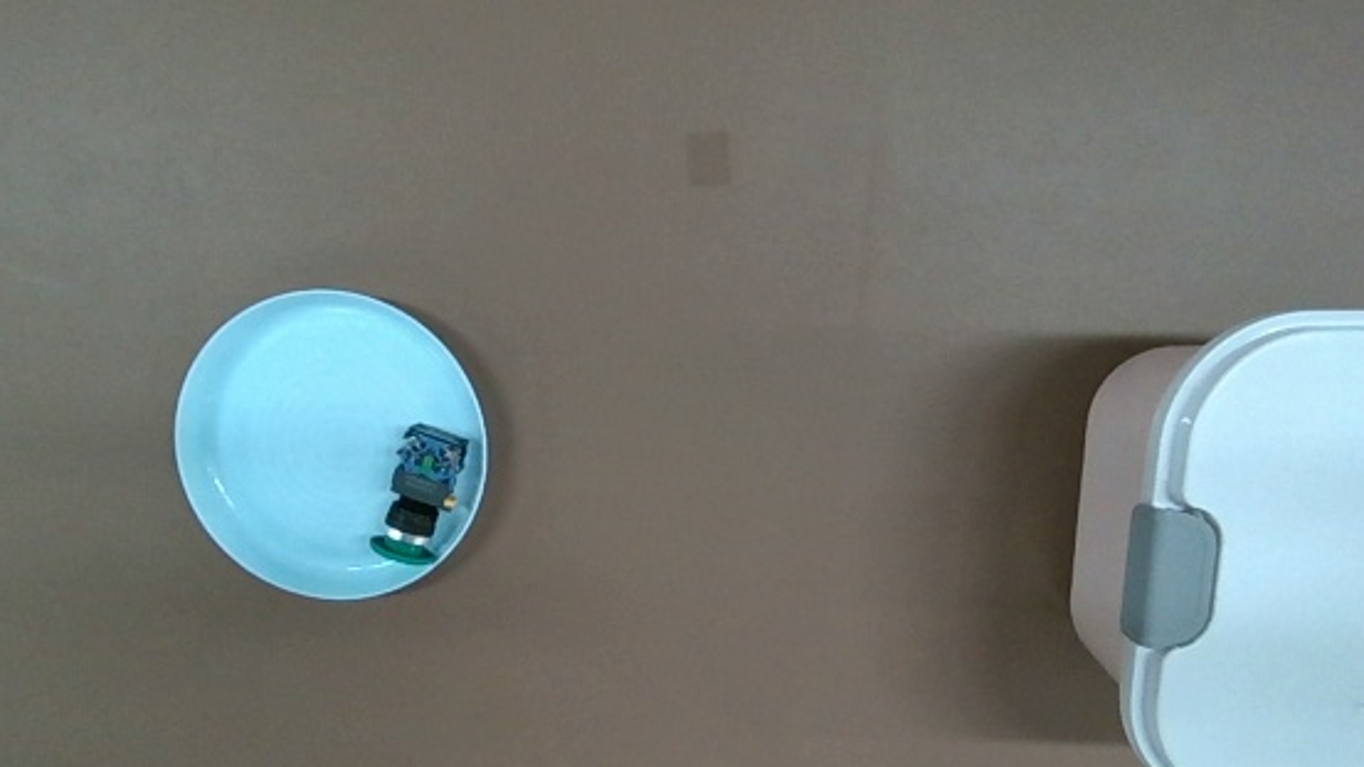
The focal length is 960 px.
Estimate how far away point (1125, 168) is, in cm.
54.5
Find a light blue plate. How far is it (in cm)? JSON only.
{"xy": [304, 390], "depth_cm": 57.1}
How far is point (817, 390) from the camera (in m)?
0.571
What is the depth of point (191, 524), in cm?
59.2
